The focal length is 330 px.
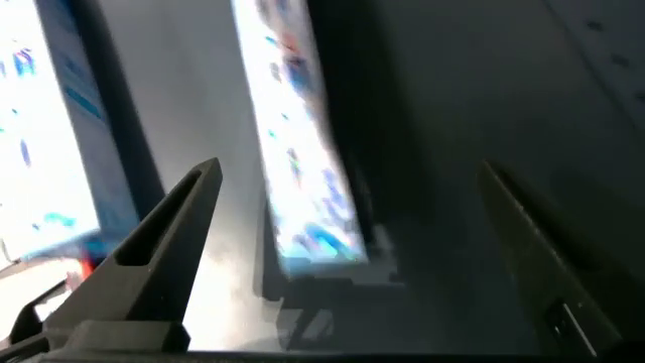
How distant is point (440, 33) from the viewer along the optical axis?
20.8 cm

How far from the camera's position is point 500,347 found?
16.4cm

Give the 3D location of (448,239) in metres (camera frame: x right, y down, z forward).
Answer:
(0.068, 0.031, 0.174)

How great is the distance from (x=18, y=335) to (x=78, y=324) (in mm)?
965

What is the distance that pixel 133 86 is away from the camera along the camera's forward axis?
187 mm

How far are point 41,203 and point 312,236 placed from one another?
105 millimetres

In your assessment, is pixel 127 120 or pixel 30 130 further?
pixel 127 120

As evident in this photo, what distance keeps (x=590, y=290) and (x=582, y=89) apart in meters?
0.171

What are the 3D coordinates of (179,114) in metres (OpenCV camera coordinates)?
(-0.078, -0.037, 0.186)

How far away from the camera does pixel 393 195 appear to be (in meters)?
0.178

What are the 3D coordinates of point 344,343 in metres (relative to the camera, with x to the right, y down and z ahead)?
(0.012, 0.077, 0.158)

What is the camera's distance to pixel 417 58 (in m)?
0.202

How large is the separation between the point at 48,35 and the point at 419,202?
196mm

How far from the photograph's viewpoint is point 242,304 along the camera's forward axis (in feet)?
0.524

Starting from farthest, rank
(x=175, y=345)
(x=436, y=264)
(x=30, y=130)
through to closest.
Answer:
(x=436, y=264) > (x=30, y=130) > (x=175, y=345)

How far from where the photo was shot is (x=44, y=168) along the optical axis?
132mm

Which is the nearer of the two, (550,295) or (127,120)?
(550,295)

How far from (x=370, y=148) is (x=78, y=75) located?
15.3cm

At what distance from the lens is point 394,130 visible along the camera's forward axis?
18.9 centimetres

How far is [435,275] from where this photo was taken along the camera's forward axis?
0.555ft

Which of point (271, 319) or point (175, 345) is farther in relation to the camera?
point (271, 319)

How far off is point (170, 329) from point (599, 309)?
3.34 inches

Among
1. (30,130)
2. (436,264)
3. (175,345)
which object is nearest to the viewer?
(175,345)
